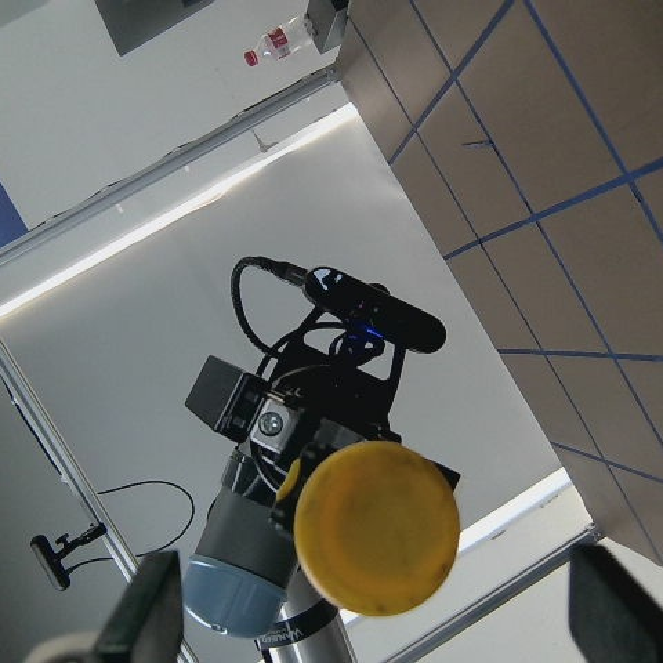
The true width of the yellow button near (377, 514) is 1.5 inches.
